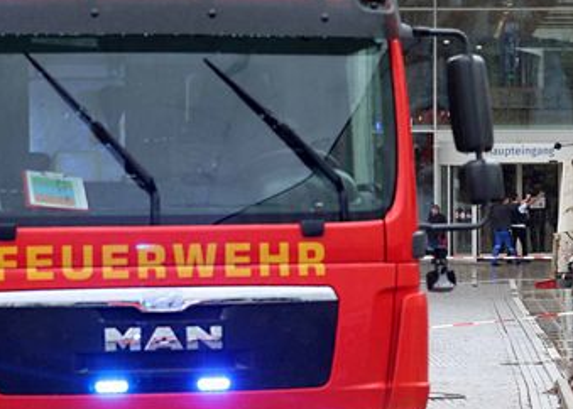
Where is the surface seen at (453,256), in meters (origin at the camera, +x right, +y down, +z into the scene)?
(4.19, 1.29, 56.40)

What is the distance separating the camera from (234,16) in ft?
28.0

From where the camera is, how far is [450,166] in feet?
177

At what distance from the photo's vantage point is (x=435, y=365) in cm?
2580

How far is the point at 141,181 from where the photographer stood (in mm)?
8310

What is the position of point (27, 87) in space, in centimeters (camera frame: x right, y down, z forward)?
(-95, -43, 837)

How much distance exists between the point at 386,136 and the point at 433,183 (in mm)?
45886

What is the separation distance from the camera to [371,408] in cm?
834

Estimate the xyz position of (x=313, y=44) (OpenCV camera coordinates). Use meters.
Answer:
(0.10, -0.61, 8.58)

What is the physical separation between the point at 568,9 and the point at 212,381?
49.2 m

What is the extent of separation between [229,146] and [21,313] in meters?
1.00

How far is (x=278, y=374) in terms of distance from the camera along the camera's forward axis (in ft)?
27.1

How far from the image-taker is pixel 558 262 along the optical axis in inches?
1553

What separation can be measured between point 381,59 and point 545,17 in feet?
159

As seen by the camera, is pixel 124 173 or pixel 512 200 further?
pixel 512 200

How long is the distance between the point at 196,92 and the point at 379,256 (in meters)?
0.92

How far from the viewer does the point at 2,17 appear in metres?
8.39

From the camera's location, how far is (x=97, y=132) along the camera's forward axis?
833 cm

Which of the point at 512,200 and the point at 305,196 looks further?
the point at 512,200

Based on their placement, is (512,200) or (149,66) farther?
(512,200)

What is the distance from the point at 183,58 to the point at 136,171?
1.64ft
